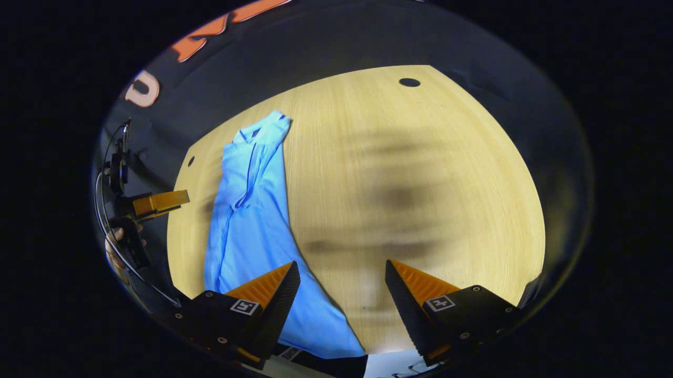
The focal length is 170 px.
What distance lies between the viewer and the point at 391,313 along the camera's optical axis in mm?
156

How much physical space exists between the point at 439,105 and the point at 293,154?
0.32m

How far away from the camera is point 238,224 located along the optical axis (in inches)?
10.99

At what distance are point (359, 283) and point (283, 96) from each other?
1.866ft

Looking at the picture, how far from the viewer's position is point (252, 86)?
38.1cm

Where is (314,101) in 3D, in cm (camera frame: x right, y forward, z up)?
(-5.7, 36.4, 26.3)

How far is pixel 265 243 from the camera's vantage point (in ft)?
0.81

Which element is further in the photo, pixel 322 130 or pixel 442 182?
pixel 322 130

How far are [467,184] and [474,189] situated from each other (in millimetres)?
14

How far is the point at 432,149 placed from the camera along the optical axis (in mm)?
225

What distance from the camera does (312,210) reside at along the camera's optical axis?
0.25 metres

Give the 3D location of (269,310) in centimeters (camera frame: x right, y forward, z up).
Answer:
(-3.8, 6.9, -7.5)

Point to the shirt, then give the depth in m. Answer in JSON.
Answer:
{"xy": [247, 209], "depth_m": 0.285}

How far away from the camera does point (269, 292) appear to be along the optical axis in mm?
86

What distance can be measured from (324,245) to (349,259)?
0.132ft

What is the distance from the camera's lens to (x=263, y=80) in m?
0.37

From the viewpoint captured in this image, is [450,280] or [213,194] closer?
[450,280]
